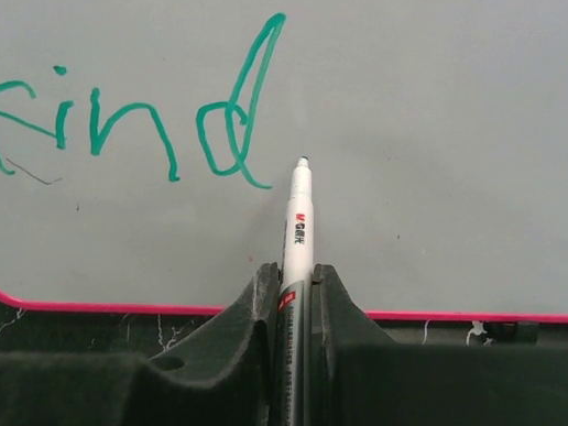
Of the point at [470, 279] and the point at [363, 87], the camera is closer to the point at [363, 87].
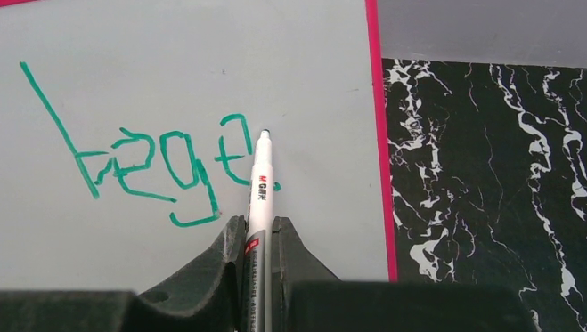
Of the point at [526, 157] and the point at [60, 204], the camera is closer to the point at [60, 204].
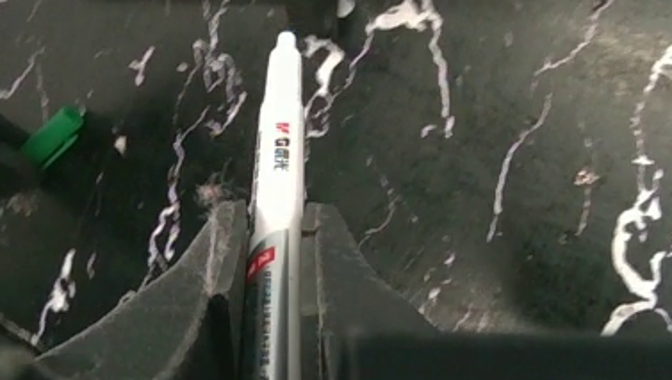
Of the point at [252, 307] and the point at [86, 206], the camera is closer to the point at [252, 307].
